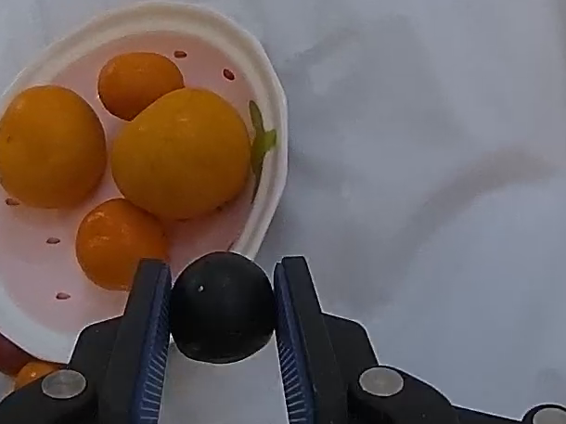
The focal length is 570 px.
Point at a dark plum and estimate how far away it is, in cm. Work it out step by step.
Position in the image: (222, 306)
Edges: (224, 251), (224, 364)
Size in pixels = 364 - 251 = 113 px
True size: about 2.4 cm
Depth = focal length * true size / size in pixels = 570 * 2.4 / 113 = 12.1 cm
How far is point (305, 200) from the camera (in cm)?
24.2
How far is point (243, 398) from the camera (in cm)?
21.6
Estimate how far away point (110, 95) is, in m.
0.29
